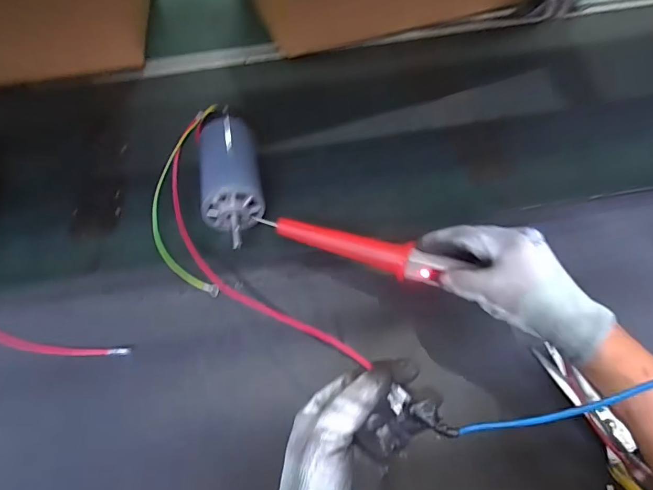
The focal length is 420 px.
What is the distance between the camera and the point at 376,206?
0.558m

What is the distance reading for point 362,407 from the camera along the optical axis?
0.959 ft

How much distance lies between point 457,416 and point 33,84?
2.533 feet

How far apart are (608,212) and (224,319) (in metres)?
0.466

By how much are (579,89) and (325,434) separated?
686 millimetres

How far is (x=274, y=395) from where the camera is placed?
411 mm

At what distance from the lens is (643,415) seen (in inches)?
12.37

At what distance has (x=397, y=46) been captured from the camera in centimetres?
76.5

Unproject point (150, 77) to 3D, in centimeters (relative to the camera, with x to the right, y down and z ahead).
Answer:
(-29.9, -28.3, 68.6)

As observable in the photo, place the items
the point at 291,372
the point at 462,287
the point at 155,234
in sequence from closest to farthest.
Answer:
the point at 462,287 → the point at 291,372 → the point at 155,234

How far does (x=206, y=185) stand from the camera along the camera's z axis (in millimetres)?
494

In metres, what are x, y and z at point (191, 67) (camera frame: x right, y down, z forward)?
(-0.237, -0.309, 0.714)

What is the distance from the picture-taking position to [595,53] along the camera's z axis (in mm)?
763

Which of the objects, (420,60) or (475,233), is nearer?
(475,233)

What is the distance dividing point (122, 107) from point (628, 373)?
27.32 inches

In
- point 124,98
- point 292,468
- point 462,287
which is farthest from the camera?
point 124,98

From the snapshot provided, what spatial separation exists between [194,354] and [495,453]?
301 mm

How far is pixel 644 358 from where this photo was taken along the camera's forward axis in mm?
321

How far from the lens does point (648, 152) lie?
60.2 centimetres

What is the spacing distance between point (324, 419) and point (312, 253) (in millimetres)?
243

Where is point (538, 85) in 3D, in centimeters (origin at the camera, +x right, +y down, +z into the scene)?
(33.9, -25.7, 71.1)

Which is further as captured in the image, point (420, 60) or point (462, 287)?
point (420, 60)

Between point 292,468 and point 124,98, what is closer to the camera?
point 292,468
